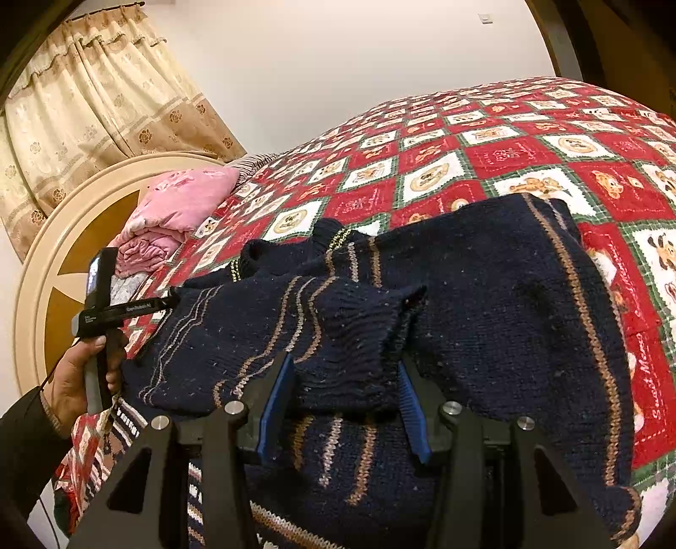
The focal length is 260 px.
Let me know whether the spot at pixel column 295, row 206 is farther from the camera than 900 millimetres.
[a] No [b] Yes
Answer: [a]
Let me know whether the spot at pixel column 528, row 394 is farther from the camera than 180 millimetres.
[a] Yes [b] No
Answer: [b]
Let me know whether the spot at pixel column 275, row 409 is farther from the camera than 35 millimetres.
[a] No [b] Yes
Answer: [b]
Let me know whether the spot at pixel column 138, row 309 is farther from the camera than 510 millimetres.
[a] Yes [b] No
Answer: [b]
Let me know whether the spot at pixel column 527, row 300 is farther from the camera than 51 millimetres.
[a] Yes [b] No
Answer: [a]
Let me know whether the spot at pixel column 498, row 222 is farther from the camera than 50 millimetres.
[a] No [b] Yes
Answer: [b]
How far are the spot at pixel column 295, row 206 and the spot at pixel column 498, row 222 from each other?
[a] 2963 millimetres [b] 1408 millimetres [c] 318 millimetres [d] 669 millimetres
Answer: [c]
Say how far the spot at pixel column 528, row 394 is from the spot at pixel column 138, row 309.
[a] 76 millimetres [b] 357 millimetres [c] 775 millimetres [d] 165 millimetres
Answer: [b]
